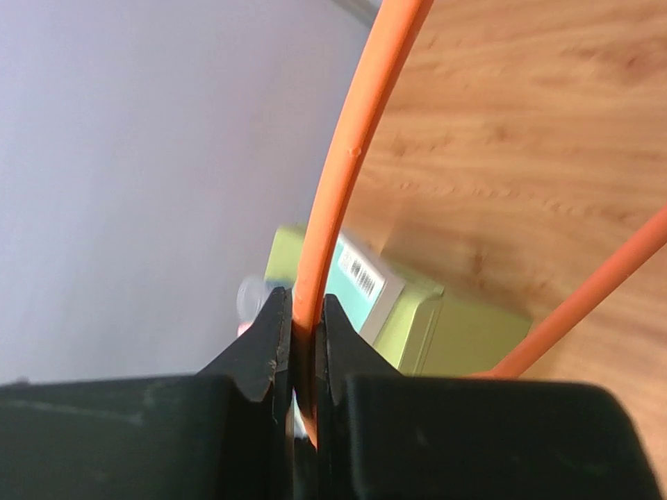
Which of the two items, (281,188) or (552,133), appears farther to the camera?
(281,188)

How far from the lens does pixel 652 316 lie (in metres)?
0.449

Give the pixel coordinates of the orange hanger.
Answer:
(362, 125)

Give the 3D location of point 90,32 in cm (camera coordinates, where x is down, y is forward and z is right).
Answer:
(-31.4, 62.3, -35.1)

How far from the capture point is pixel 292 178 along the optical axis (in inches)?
34.10

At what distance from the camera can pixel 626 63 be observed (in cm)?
52.4

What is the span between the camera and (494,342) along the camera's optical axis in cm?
49.8

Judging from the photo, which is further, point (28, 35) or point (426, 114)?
point (426, 114)

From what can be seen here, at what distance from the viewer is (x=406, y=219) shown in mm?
720

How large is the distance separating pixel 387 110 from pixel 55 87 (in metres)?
0.535

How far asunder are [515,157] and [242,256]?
499 millimetres

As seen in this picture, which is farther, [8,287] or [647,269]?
[8,287]

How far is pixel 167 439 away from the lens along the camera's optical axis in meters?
0.031

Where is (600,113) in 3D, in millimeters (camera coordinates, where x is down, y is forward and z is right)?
(-159, 532, 310)

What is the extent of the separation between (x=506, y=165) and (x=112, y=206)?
0.589m

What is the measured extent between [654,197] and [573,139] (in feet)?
0.385

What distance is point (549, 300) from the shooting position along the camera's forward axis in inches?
20.65

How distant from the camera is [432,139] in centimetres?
72.0
